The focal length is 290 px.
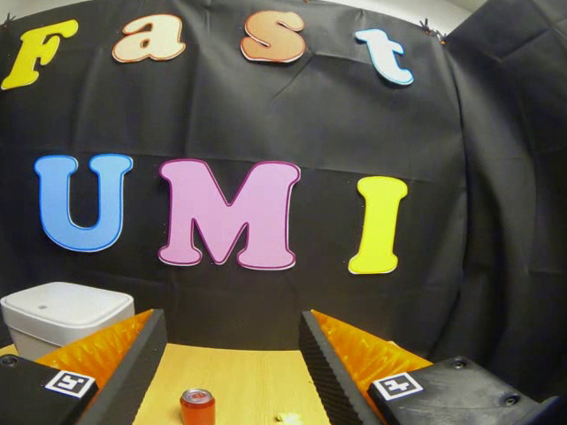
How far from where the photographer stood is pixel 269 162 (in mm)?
694

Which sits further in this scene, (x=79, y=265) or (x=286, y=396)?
(x=79, y=265)

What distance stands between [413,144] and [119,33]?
103.8cm

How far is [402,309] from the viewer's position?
2.586 ft

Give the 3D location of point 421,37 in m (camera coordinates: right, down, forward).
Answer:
(0.628, -0.785, 0.849)

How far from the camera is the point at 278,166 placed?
69.5cm

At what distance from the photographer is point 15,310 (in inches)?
10.02

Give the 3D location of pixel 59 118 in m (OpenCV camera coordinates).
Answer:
(-0.645, -0.318, 0.594)

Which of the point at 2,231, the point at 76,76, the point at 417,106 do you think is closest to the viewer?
the point at 2,231

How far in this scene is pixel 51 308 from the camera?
30.5 centimetres

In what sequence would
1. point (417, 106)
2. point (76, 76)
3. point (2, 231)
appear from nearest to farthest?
point (2, 231) → point (76, 76) → point (417, 106)

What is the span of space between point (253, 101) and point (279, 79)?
11.8 centimetres

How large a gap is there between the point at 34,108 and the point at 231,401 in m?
1.05

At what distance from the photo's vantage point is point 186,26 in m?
0.69

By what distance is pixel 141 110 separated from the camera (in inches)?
25.83

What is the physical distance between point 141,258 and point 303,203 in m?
0.45

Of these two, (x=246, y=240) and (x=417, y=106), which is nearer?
(x=246, y=240)

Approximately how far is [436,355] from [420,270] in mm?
406

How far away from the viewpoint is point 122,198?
639mm

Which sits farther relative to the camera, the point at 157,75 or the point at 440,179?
the point at 440,179

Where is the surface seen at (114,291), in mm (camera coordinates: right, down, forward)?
(-456, 259, 654)

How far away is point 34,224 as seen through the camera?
582 mm

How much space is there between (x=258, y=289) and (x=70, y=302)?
1.509ft
